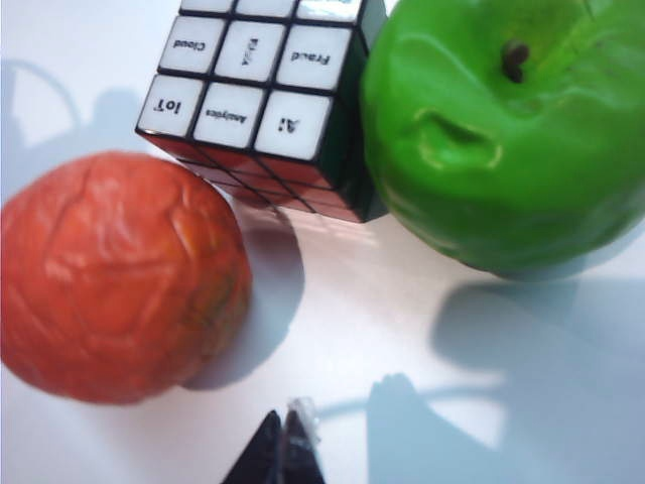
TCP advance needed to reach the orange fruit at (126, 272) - 0.029 meters
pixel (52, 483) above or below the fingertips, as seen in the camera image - below
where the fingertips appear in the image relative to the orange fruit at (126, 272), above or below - below
